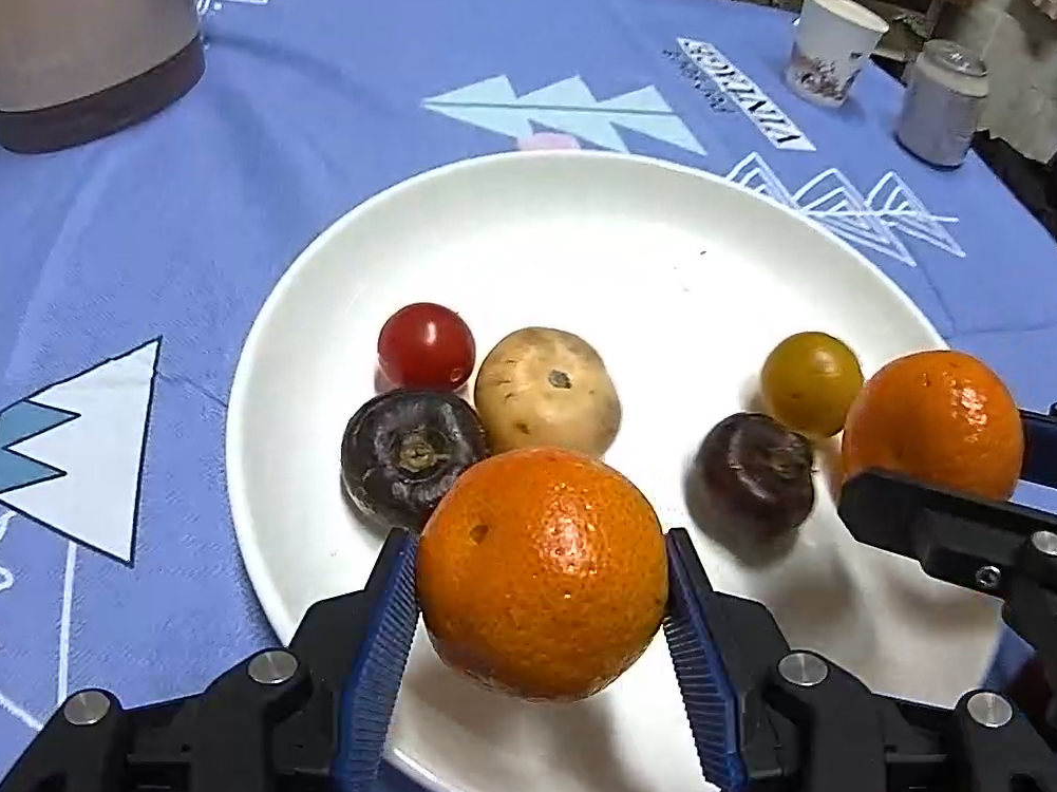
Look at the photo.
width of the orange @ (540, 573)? 43 mm
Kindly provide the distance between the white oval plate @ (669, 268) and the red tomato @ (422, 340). 125 mm
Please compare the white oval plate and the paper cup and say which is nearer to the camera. the white oval plate
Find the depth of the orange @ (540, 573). 97 mm
